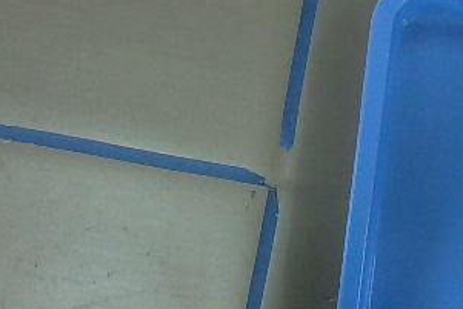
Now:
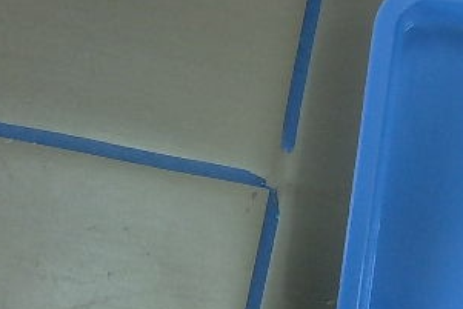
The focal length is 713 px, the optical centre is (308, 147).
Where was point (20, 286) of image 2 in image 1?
[20, 288]
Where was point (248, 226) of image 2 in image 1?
[247, 225]
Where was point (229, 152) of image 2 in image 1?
[228, 151]
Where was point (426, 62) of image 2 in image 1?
[425, 57]
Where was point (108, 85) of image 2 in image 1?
[105, 84]
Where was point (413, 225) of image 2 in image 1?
[413, 221]
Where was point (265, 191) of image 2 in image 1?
[264, 189]
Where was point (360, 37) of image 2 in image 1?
[358, 33]
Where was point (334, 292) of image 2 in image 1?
[335, 290]
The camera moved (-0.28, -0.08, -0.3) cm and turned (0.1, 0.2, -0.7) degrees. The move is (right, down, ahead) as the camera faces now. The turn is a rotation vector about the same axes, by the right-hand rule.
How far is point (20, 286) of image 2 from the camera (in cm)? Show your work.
Match in image 1: (20, 288)
Lens distortion: small
With the camera's turn undone = (20, 288) rotated by (-0.1, -0.2, 0.7) degrees = (15, 286)
Shift in x = 15 - 20 = -5 px, too small to triangulate
Depth ≈ 48.6 cm
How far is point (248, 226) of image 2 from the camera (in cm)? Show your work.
Match in image 1: (247, 225)
Lens distortion: small
With the camera's turn undone = (247, 225) rotated by (-0.1, -0.2, 0.7) degrees = (244, 226)
Shift in x = 244 - 248 = -4 px, too small to triangulate
Depth ≈ 49.3 cm
